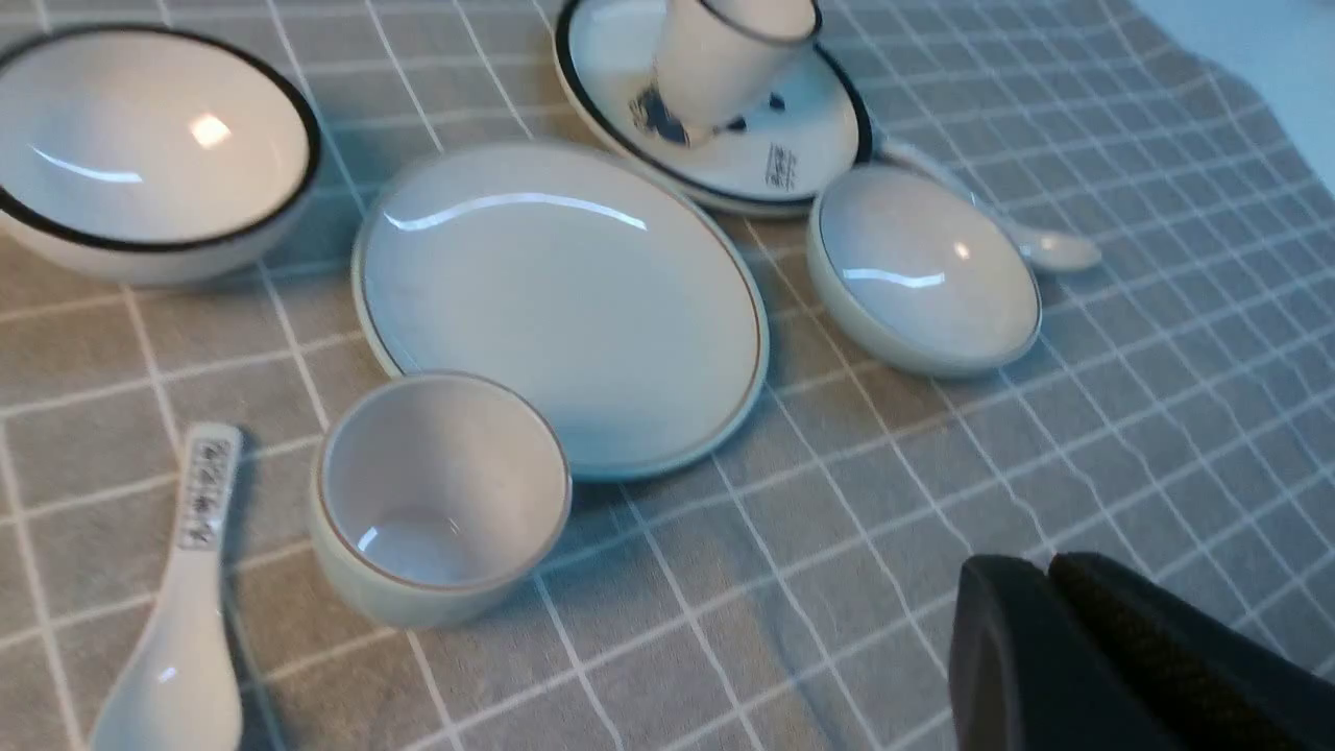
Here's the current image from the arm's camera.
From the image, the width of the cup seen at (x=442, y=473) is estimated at 7.7 cm.
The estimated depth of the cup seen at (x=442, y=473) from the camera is 32.0 cm.
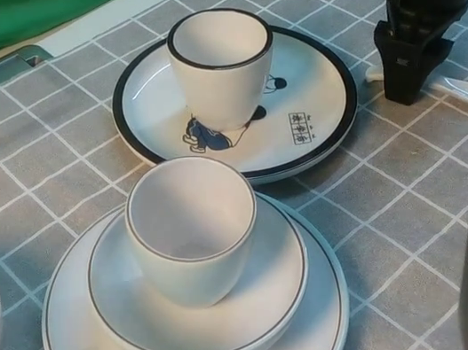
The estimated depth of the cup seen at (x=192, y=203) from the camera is 46.8 cm.
